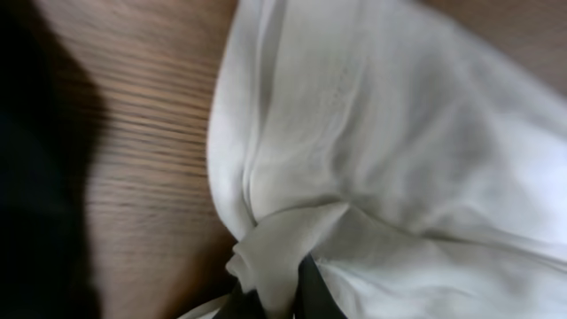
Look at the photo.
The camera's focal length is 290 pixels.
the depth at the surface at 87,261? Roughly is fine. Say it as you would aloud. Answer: Four inches
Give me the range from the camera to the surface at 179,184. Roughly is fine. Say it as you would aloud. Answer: Four inches
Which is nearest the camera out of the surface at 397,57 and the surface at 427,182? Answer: The surface at 397,57
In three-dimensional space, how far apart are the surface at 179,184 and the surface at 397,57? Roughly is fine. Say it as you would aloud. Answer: Three inches
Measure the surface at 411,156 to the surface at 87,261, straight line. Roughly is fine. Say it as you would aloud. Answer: Five inches
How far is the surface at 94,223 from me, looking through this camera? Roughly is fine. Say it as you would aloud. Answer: Four inches
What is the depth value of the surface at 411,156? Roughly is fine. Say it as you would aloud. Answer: Four inches
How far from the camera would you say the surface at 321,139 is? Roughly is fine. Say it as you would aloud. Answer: Four inches
